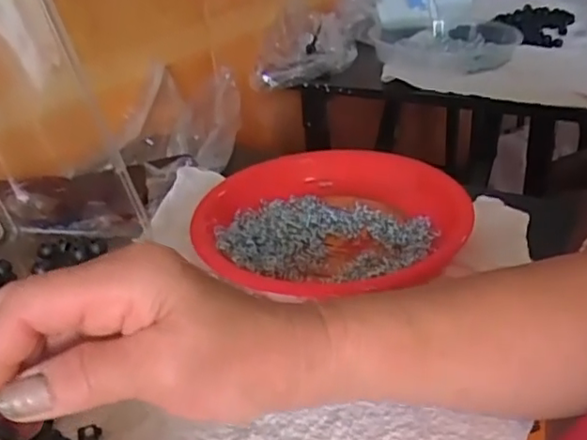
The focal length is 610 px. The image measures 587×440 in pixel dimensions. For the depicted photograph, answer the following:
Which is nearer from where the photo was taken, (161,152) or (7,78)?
(7,78)

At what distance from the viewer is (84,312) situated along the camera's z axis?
22.9cm

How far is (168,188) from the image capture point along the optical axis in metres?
0.57

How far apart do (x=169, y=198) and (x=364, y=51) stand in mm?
570

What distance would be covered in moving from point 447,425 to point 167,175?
350 millimetres

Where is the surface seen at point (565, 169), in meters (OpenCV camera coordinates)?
(0.535, -0.100, 1.163)

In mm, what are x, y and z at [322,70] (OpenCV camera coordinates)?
(43, -221, 901)

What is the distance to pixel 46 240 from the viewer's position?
0.53 m

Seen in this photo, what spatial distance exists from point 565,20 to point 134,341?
1.12 metres

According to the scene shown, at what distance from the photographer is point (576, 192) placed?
0.95m

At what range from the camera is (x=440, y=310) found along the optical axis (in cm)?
29.1

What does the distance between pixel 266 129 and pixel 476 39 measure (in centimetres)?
54.4

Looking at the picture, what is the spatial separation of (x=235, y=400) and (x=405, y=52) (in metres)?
0.75

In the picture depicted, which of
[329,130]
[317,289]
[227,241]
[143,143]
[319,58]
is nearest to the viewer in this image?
[317,289]

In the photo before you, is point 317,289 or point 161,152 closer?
point 317,289

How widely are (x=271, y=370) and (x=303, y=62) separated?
0.71 metres

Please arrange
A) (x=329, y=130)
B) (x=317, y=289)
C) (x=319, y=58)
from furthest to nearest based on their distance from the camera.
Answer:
(x=329, y=130) → (x=319, y=58) → (x=317, y=289)

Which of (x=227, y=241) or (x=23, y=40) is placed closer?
(x=227, y=241)

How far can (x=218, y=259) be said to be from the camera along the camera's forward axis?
46.3 cm

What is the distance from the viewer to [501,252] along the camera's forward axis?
19.33 inches

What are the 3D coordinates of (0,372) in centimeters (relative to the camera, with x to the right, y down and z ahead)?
(-10.7, 5.6, 23.2)

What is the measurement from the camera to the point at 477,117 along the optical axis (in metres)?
0.83

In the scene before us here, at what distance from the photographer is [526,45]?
0.95 metres
